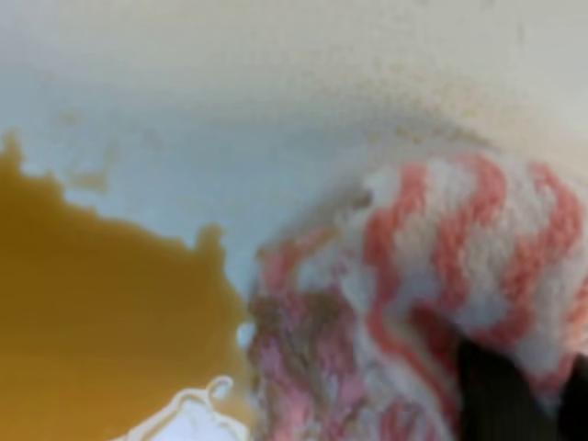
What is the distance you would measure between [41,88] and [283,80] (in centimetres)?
4.7

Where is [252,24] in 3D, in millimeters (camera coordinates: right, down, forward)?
(-6, -42, 110)

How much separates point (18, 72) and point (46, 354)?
7.1 centimetres

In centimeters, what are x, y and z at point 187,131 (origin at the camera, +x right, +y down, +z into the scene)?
(-2.0, -2.1, 11.4)

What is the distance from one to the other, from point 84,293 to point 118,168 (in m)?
0.04

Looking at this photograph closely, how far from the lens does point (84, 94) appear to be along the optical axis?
0.11 m

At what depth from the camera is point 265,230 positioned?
0.14 m

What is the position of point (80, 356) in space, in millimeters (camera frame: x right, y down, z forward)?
(-52, 30, 143)

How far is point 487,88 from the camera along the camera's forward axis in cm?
12.5

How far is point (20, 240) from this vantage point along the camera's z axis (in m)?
0.12

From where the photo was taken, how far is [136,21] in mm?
106

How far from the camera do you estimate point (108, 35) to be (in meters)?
0.10

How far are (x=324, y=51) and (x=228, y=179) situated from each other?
0.130ft

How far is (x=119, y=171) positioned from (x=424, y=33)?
0.07 meters

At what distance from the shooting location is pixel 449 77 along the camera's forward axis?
0.403 feet

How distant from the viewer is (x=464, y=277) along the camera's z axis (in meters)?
0.11

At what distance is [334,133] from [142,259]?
0.188 ft

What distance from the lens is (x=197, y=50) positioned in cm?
11.0
